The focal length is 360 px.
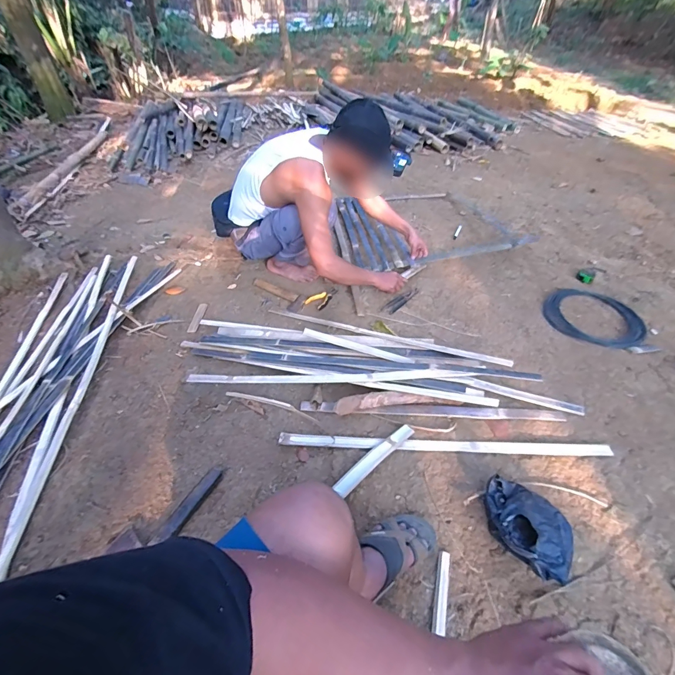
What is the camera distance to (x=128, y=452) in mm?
960

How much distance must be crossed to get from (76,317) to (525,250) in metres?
2.00

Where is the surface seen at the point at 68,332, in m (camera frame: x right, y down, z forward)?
(-0.960, -0.018, 1.302)

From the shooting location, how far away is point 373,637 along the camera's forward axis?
292 millimetres

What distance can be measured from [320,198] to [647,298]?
4.786ft

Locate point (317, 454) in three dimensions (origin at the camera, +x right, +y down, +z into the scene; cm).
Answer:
(-5.5, 31.5, 98.8)

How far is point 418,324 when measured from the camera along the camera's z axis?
1385 millimetres

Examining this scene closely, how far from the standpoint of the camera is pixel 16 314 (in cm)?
144.5

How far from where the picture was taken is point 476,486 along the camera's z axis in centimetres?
91.7

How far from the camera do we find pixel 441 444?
100.4 cm

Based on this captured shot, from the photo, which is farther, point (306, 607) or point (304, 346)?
point (304, 346)

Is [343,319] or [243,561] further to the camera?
[343,319]

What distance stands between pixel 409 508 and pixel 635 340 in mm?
1134

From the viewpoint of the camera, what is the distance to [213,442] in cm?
99.8

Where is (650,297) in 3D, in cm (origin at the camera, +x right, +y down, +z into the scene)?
(134.9, -17.3, 157.2)

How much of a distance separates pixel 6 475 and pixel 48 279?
98.4 centimetres

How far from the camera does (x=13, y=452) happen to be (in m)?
0.93

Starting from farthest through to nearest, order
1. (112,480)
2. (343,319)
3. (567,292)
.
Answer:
(567,292) > (343,319) > (112,480)

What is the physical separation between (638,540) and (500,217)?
1795 mm

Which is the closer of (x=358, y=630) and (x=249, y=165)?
(x=358, y=630)

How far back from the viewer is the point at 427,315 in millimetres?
1448

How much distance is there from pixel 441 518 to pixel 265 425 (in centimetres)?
51.7

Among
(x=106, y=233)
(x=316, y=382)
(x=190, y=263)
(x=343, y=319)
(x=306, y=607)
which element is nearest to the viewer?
(x=306, y=607)
